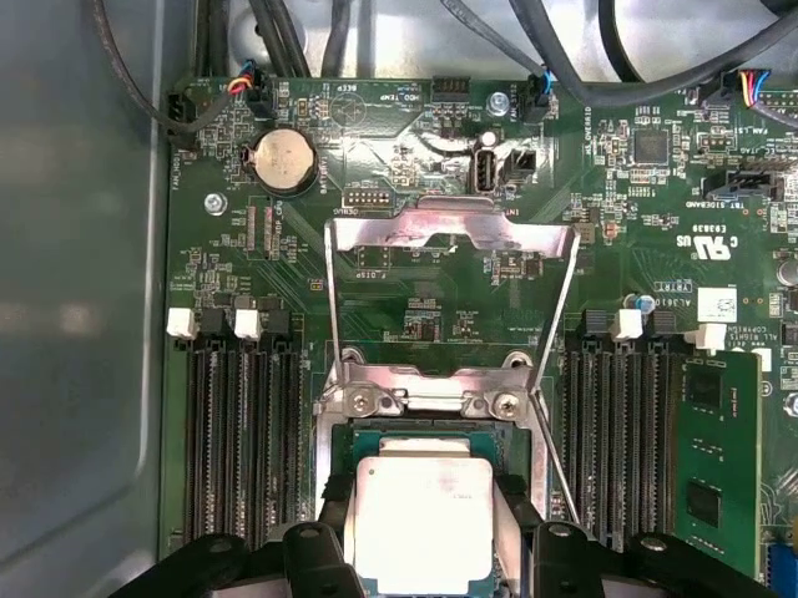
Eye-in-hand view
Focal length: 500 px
The real-world width of the chip seen at (650, 140) is close to 1.1 cm.
Going straight from the chip seen at (650, 140) to the circuit board seen at (444, 305) covers 8.9 cm.
The chip seen at (650, 140) is at a depth of 16.5 cm.
